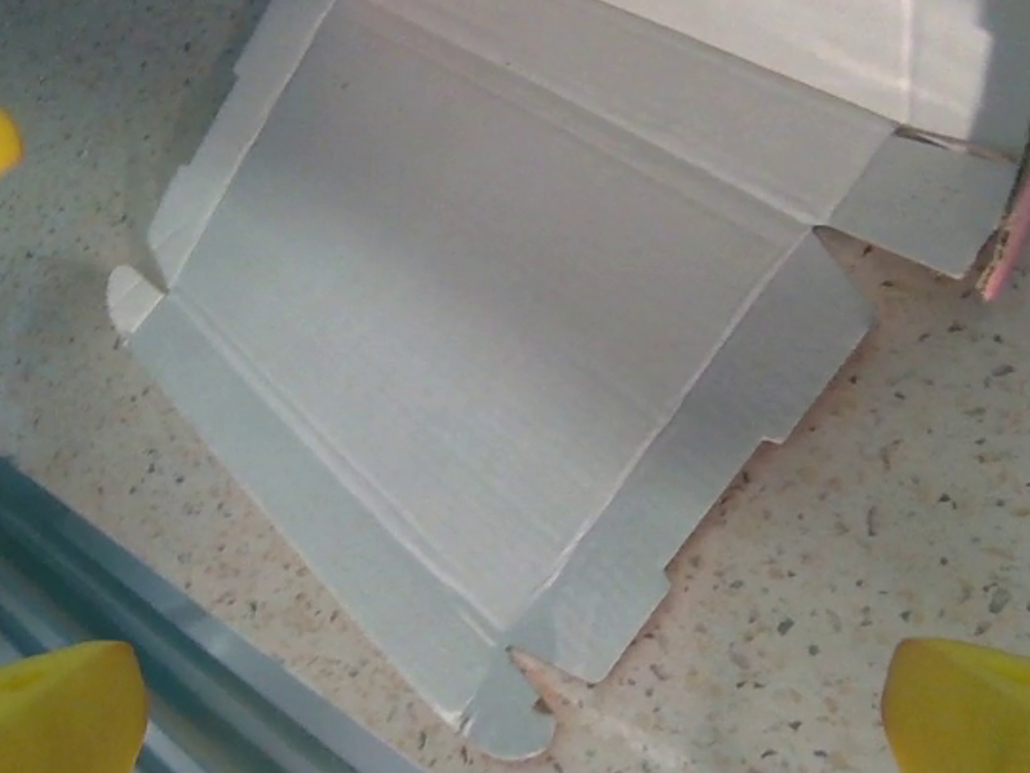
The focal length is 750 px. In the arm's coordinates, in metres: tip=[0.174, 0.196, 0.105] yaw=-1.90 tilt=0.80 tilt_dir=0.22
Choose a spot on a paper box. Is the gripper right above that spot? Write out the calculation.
Paper box: pixel (500, 289)
Spot straight below the gripper: (705, 618)
Offset right in the picture ≈ -0.052 m
Offset up in the picture ≈ 0.090 m
Picture right, in the arm's axes = (cos(yaw), sin(yaw)) = (cos(-1.90), sin(-1.90)) = (-0.323, -0.946)
Picture up, in the arm's axes = (-sin(yaw), cos(yaw)) = (0.946, -0.323)
Move = offset right · picture right + offset up · picture up = -0.052 · (-0.323, -0.946) + 0.090 · (0.946, -0.323) = (0.102, 0.020) m
Target = tip + move = (0.174, 0.196) + (0.102, 0.020) = (0.276, 0.216) m
Distance to move = √(0.102² + 0.020²) = 0.104 m
Lined up (within 0.02 m)? 0.104 ≥ 0.02, so no
